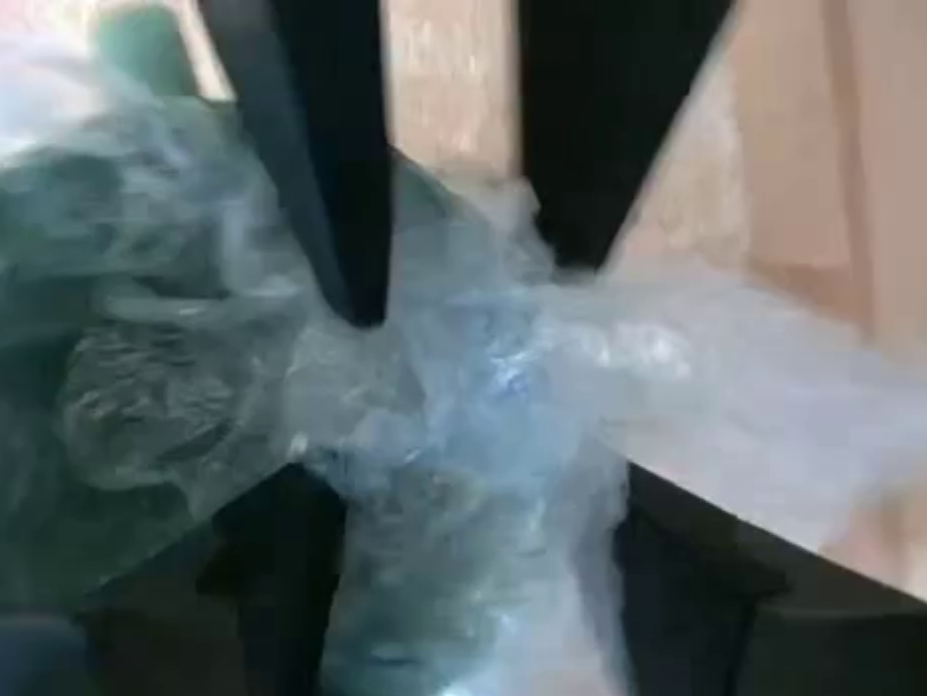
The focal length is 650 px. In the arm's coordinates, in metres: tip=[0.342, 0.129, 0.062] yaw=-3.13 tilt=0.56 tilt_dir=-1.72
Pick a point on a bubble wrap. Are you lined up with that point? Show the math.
Bubble wrap: at (485, 479)
Going straight down, the gripper lands at: (464, 471)
Error right in the picture ≈ -0.001 m
Error up in the picture ≈ -0.002 m
Picture right, in the arm's axes = (cos(yaw), sin(yaw)) = (cos(-3.13), sin(-3.13)) = (-1.000, -0.012)
Picture up, in the arm's axes = (-sin(yaw), cos(yaw)) = (0.012, -1.000)
Move = error right × picture right + error up × picture up = -0.001 × (-1.000, -0.012) + (-0.002) × (0.012, -1.000) = (0.001, 0.002) m
New position = tip + move = (0.342, 0.129) + (0.001, 0.002) = (0.343, 0.131) m
Distance to move = √(0.001² + 0.002²) = 0.002 m
Lined up (within 0.02 m)? 0.002 < 0.02, so yes
